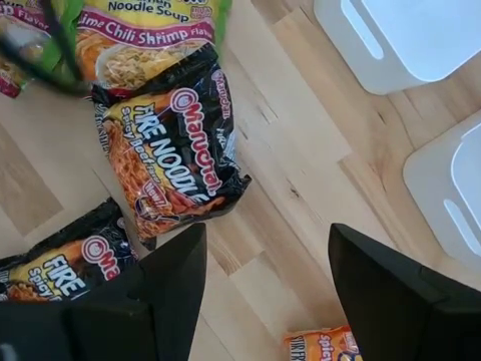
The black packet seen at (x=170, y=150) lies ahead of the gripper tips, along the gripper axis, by one hundred sixty-five millimetres.
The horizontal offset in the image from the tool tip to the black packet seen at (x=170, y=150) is sixty-seven millimetres to the left.
